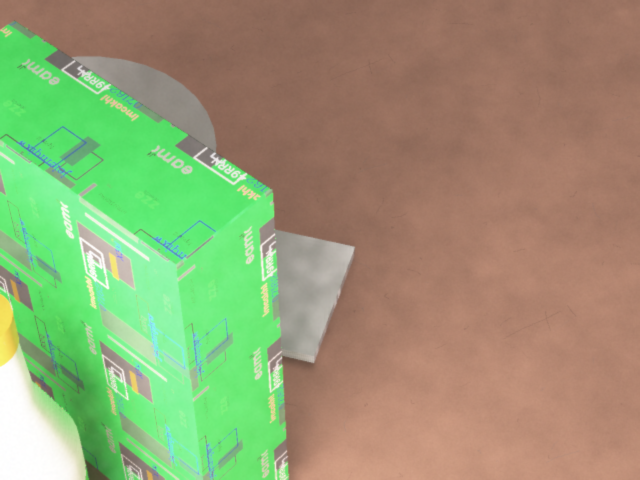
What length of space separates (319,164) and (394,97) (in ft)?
0.25

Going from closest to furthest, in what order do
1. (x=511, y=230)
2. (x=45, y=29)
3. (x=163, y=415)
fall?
(x=163, y=415)
(x=511, y=230)
(x=45, y=29)

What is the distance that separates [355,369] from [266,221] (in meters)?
0.24

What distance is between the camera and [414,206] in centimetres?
100.0

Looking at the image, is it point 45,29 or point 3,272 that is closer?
point 3,272

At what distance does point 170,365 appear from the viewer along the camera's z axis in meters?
0.72

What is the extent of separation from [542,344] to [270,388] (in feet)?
0.68

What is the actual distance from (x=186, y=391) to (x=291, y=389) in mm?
187

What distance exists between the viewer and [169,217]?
679mm

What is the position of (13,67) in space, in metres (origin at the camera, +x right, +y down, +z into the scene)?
(-0.139, -0.078, 0.740)

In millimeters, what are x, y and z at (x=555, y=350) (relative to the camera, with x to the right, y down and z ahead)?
(133, 62, 926)

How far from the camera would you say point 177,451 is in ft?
2.56

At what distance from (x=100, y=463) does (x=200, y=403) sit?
0.15 metres

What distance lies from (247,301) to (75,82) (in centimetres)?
12.5

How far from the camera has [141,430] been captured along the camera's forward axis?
2.615 feet

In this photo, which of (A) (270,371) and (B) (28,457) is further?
(A) (270,371)

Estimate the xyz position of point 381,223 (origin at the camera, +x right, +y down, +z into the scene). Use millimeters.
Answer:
(37, -10, 991)

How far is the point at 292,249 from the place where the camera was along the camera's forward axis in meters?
0.97

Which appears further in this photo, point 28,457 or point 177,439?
point 177,439

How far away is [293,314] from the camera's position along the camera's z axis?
938mm

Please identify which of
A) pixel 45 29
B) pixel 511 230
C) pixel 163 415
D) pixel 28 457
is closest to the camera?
pixel 28 457

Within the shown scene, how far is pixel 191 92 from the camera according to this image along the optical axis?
42.08 inches

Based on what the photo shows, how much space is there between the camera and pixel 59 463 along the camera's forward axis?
707 millimetres
